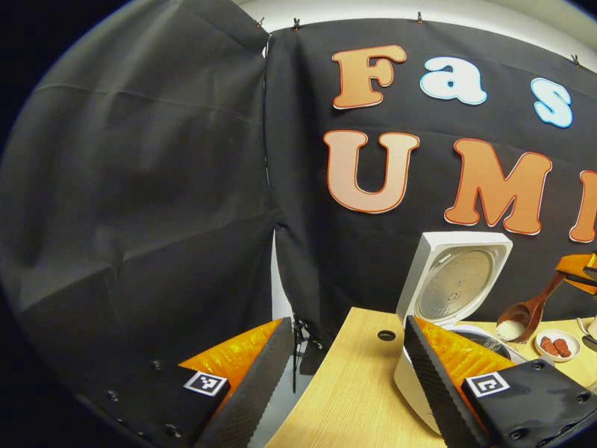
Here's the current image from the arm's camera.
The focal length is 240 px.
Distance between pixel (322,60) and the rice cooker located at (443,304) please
The distance is about 99.8 centimeters.
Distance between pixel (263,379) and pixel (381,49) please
The distance is about 101.6 centimeters.
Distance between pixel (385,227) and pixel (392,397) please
The distance is about 58.2 centimeters.
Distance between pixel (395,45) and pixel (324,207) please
The distance is about 78.1 centimeters.
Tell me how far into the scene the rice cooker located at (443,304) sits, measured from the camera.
Close to 37.6 centimeters.
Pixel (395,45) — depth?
Around 58.8 centimeters.
